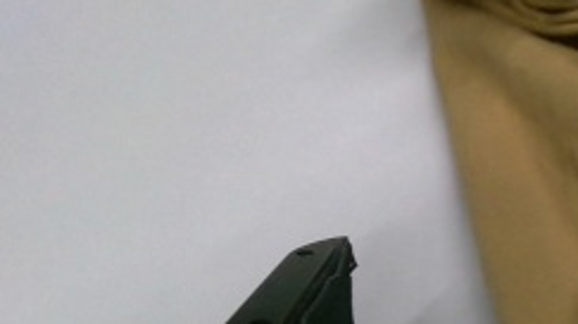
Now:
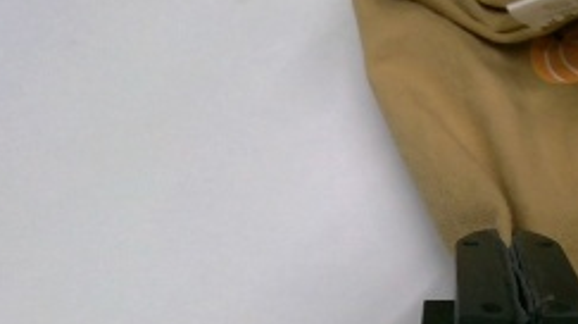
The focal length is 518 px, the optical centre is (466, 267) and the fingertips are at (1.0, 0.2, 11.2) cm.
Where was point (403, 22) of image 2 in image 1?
[458, 22]
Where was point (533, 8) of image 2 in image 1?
out of view
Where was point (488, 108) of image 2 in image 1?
[541, 88]
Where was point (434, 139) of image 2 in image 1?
[481, 118]
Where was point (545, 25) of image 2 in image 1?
out of view
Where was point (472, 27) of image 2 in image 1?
[524, 23]
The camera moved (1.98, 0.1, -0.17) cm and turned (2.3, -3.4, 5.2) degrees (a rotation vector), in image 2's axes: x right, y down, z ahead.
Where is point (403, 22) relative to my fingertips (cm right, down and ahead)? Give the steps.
Same point in image 1: (458, 22)
Lens distortion: small
With the camera's turn undone = (458, 22) rotated by (-2.3, 3.4, -5.2) degrees = (468, 47)
Parallax in x = 468 − 403 = 65 px
Pixels from centre = 468 − 466 = 2 px
Depth = (focal length × move right − pixels from centre × move ahead) ÷ parallax = (518 × 1.98 − 2 × (-0.17)) ÷ 65 = (1025.64 − (-0.34)) ÷ 65 = 1025.98 ÷ 65 = 15.8 cm
Right of the camera = (x − centre x) × depth ÷ focal length = (403 − 466) × 15.8 ÷ 518 = -1.9 cm
Down from the camera = (y − centre y) × depth ÷ focal length = (22 − 267) × 15.8 ÷ 518 = -7.5 cm
From the fingertips = (right, down, depth) − fingertips = (-1.9, -7.5, 15.8) − (1.0, 0.2, 11.2) = (-2.9, -7.7, 4.6) cm
If I closed now, would that point be between the fingertips? no
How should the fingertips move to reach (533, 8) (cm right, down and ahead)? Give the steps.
Same point in image 1: out of view, so can't triangulate
Depth by eye ≈ 14.4 cm
Right of the camera = (x − centre x) × depth ÷ focal length = (533 − 466) × 14.4 ÷ 518 = 1.9 cm
Down from the camera = (y − centre y) × depth ÷ focal length = (8 − 267) × 14.4 ÷ 518 = -7.2 cm
From the fingertips = (right, down, depth) − fingertips = (1.9, -7.2, 14.4) − (1.0, 0.2, 11.2) = (0.9, -7.4, 3.2) cm
If I closed now, would that point be between the fingertips? no
